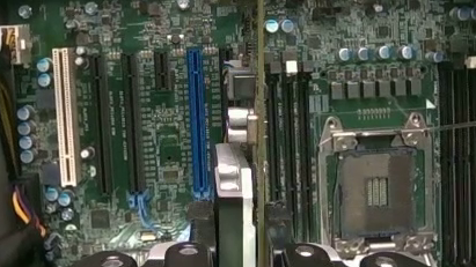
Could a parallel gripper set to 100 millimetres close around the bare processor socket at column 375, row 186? yes
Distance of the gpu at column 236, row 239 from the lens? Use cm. 13.1 centimetres
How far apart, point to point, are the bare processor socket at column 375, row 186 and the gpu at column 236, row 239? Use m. 0.197 metres
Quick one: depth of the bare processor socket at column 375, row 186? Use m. 0.298 metres
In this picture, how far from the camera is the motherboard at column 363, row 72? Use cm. 29.5 centimetres
